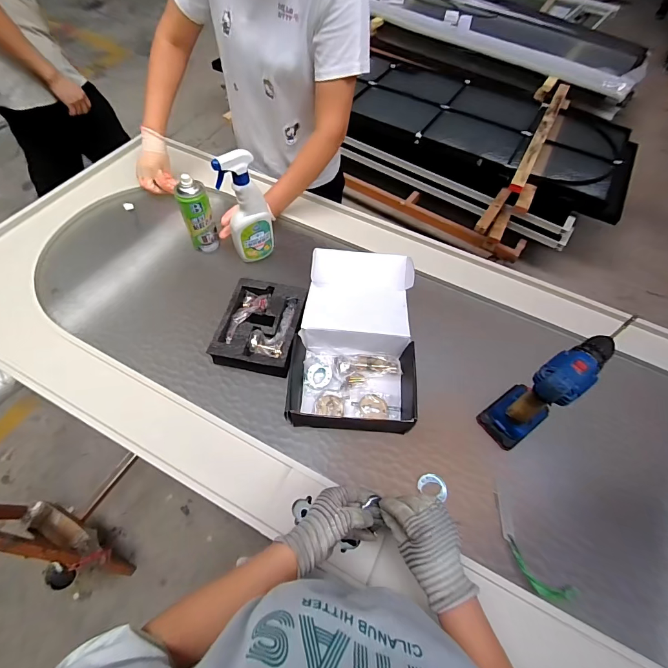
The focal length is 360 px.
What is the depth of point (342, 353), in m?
0.697
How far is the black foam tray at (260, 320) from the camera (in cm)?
73.7
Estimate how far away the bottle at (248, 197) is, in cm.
77.1
